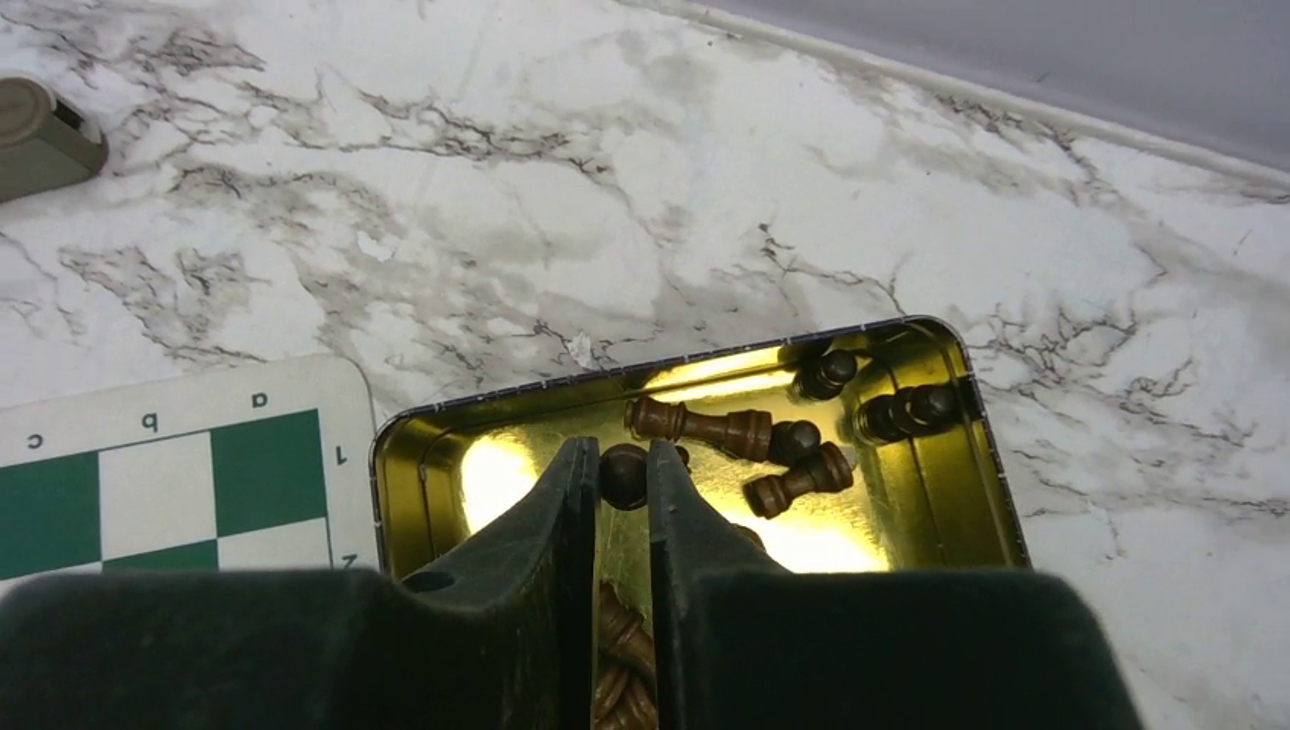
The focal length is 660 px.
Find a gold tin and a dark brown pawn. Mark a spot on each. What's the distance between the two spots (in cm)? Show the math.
Gold tin: pixel (925, 516), depth ≈ 22.6 cm
Dark brown pawn: pixel (822, 472), depth ≈ 21.6 cm
Gap across the image ≈ 4.2 cm
Depth gap = 22.6 − 21.6 = 1.0 cm
Distance = √(gap across the image² + depth gap²) = √(4.2² + 1.0²) = 4.3 cm
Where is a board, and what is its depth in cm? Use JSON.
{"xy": [195, 472], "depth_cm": 22.3}
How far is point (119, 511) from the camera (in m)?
0.220
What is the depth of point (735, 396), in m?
0.235
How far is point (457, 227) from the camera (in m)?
0.246
